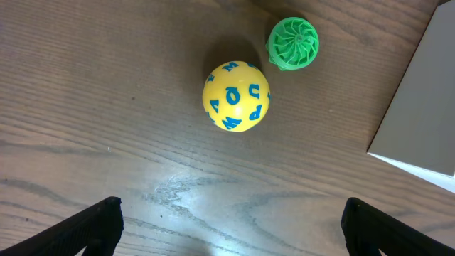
The distance from the fingertips to the green ribbed ball seen at (x=293, y=43) is 7.4 in.
